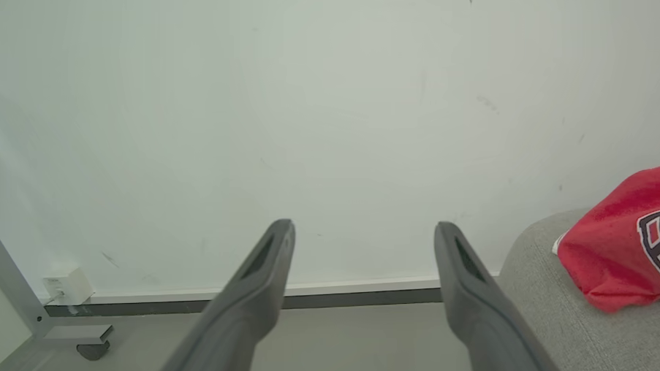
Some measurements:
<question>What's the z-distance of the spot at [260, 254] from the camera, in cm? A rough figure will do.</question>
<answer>10 cm</answer>
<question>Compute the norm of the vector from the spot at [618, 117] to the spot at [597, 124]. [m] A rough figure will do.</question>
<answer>0.03 m</answer>
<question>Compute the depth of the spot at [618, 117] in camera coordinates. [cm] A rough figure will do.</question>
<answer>55 cm</answer>
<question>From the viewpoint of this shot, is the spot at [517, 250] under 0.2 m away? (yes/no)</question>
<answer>No</answer>
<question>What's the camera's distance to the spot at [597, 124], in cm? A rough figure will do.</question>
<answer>56 cm</answer>
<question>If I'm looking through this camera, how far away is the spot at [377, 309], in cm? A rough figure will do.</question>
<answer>80 cm</answer>
